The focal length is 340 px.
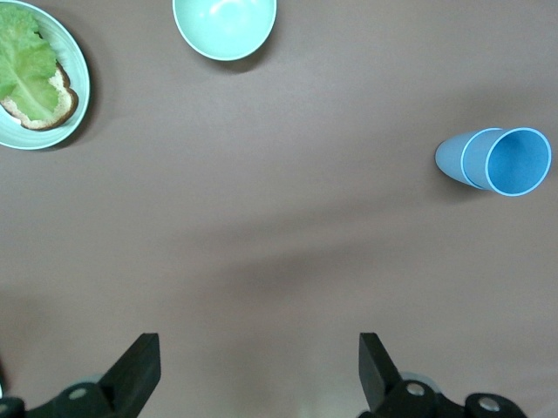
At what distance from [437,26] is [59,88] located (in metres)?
0.556

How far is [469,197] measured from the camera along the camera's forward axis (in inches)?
21.29

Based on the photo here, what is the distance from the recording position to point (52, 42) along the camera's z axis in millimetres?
479

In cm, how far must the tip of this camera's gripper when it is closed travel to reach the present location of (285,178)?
38.6

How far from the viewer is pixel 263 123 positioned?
0.513m

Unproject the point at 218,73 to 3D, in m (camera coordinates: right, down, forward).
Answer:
(-0.094, -0.206, 0.497)

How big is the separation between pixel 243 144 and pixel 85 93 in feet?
0.789

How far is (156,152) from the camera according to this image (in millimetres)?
522

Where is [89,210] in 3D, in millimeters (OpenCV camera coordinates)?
(-310, -4, 541)

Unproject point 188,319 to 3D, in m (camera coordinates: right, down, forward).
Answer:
(-0.161, 0.185, 0.584)

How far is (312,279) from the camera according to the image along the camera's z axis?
0.570 m

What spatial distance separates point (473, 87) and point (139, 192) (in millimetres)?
539

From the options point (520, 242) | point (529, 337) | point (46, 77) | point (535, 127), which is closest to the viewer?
point (46, 77)

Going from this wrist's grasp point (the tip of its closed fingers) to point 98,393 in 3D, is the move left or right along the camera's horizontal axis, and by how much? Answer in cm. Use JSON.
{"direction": "left", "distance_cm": 4.7}

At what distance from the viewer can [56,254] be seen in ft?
1.825

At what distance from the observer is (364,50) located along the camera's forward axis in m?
0.492

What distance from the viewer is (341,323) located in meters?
0.587

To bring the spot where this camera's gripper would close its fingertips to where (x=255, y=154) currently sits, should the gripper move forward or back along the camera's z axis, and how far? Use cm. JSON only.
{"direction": "forward", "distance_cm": 35.9}

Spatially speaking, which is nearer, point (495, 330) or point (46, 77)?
point (46, 77)

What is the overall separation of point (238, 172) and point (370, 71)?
0.249 m

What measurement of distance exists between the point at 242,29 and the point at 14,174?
420 millimetres

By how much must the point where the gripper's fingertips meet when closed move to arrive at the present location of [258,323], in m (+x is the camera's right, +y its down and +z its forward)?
(-0.030, 0.130, 0.422)

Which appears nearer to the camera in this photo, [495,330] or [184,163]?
[184,163]

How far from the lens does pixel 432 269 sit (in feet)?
1.861

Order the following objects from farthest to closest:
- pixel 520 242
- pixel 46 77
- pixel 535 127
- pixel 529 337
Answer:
pixel 529 337 > pixel 520 242 > pixel 535 127 > pixel 46 77

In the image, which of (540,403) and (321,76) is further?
(540,403)

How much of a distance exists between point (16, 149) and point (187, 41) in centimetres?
31.4
